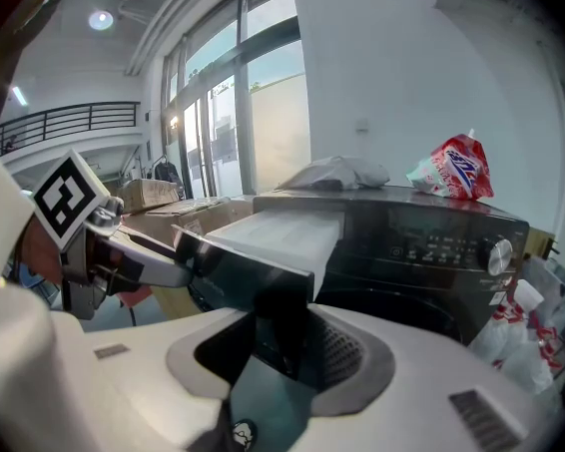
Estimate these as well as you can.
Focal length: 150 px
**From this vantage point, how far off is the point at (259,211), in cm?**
33.6

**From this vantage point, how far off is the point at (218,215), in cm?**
67.0

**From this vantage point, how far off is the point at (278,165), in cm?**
163.0

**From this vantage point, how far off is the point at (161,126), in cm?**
251.6

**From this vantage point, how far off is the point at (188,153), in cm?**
234.7

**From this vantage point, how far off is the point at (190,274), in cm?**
14.8

